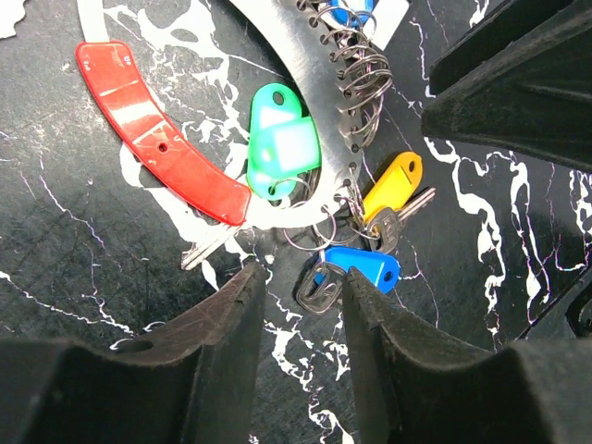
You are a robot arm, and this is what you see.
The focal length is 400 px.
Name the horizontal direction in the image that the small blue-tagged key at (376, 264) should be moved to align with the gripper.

Left.

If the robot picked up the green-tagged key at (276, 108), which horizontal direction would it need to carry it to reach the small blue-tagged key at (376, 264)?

Right.

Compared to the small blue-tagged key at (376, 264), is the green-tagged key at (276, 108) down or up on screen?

Up.

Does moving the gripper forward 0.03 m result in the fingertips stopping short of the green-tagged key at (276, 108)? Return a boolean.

True

